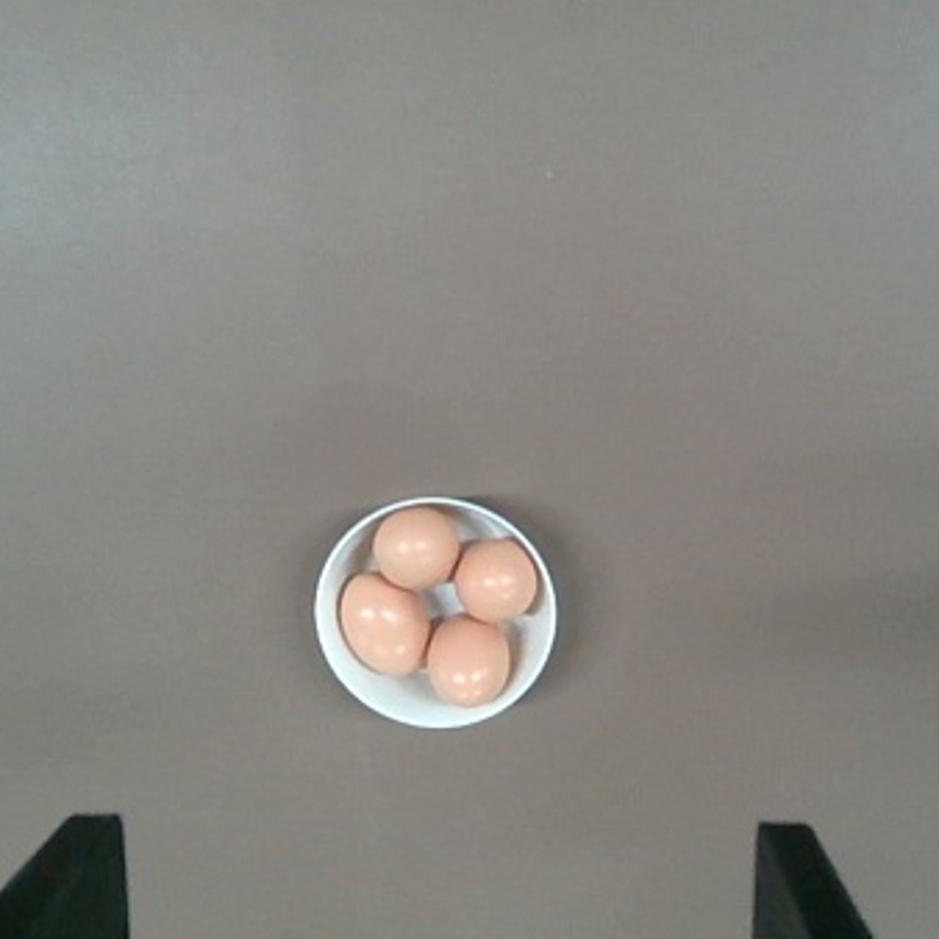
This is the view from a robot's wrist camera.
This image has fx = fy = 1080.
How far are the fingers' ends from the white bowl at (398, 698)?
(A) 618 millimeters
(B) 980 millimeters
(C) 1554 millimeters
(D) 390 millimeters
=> (D) 390 millimeters
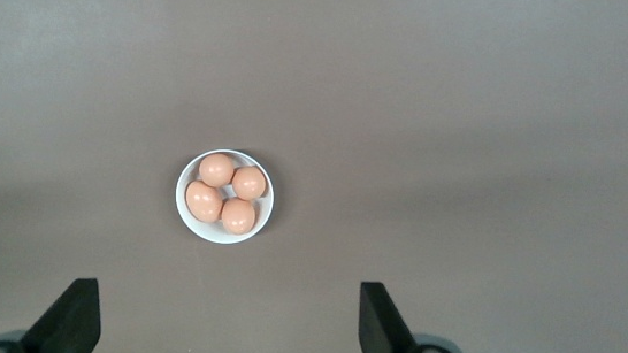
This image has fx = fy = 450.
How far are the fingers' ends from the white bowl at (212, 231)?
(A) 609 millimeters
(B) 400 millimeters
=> (B) 400 millimeters
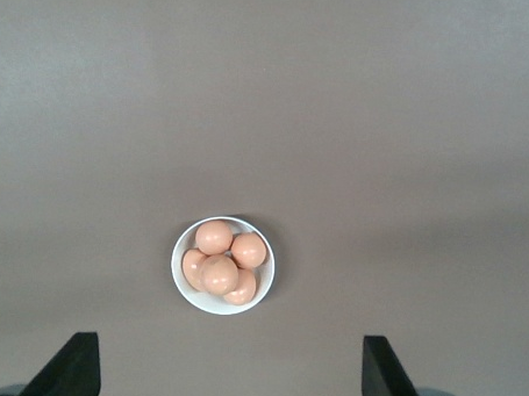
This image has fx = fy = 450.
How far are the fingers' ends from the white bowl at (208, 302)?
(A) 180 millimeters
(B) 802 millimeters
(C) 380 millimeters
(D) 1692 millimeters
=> (C) 380 millimeters
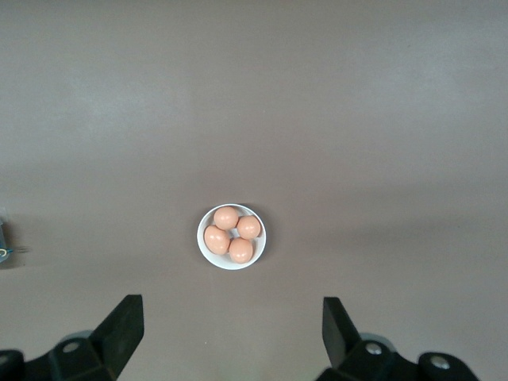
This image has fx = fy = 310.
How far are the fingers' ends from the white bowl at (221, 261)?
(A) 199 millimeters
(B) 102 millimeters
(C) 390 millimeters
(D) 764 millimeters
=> (C) 390 millimeters
